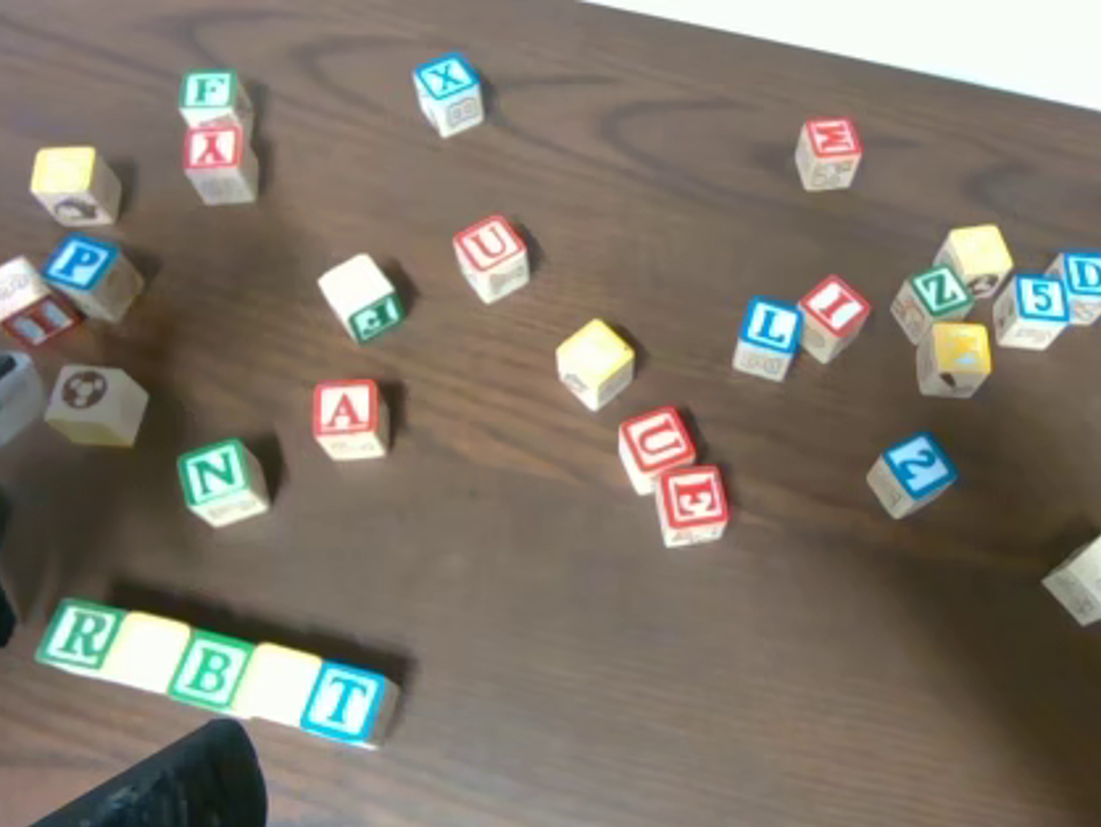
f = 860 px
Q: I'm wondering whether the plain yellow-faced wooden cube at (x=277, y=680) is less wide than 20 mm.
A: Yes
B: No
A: B
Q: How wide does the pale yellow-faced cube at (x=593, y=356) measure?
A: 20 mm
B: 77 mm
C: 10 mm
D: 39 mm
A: D
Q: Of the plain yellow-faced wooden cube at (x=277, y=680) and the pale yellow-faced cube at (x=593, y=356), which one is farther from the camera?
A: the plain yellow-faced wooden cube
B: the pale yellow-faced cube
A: B
